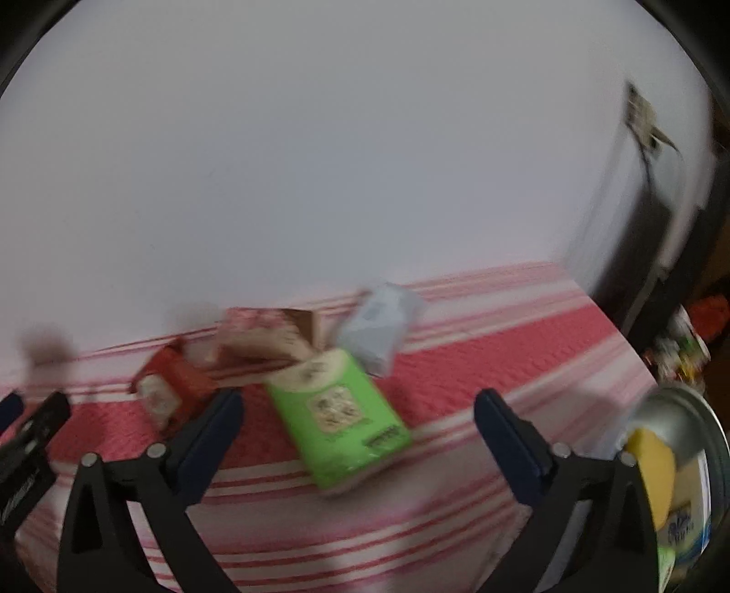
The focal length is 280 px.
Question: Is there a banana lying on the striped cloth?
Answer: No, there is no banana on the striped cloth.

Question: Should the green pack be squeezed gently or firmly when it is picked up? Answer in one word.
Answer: Gently

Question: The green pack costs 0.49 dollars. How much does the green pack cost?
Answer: The green pack costs 0.49 dollars.

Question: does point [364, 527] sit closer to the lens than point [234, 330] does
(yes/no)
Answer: yes

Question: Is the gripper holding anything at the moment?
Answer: No, its fingers are open and not holding anything.

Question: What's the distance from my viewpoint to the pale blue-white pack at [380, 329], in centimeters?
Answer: 14.9 cm

